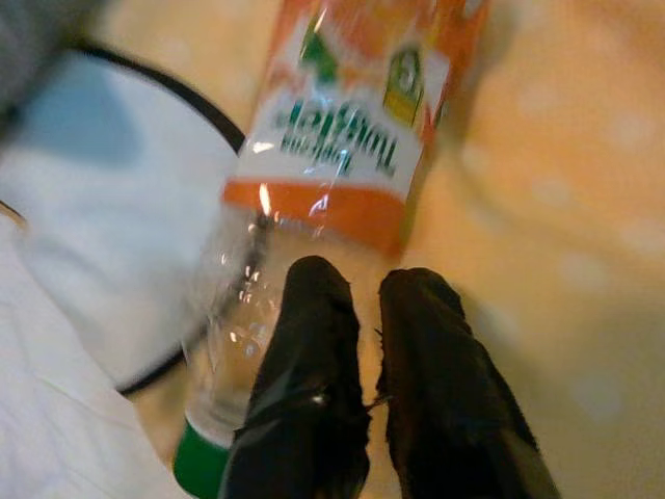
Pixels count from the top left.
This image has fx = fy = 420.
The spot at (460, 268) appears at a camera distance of 11.7 centimetres.
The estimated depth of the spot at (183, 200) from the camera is 14.9 centimetres.
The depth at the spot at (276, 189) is 11.2 centimetres.
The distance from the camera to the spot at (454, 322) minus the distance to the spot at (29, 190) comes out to -8.9 centimetres.
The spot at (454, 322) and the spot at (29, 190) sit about 17.0 centimetres from each other.
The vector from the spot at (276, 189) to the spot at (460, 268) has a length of 5.5 centimetres.
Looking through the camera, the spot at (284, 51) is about 11.3 centimetres away.
